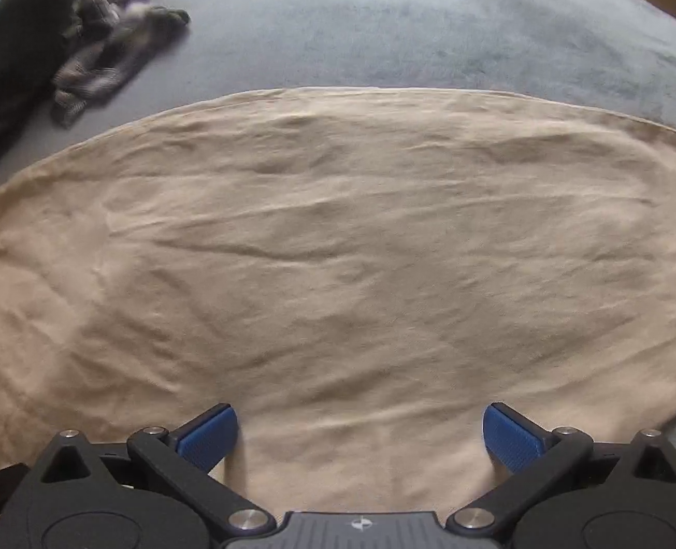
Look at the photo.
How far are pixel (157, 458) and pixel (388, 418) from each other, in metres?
roughly 0.096 metres

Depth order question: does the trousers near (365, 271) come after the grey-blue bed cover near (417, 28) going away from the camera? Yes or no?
no

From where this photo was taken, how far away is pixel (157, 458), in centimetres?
The camera is 7.3 centimetres from pixel (157, 458).

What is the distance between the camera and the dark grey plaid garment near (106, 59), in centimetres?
Looks like 27.9 centimetres.

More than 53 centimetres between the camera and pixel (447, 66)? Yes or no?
no

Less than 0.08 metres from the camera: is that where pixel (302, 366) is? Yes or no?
no

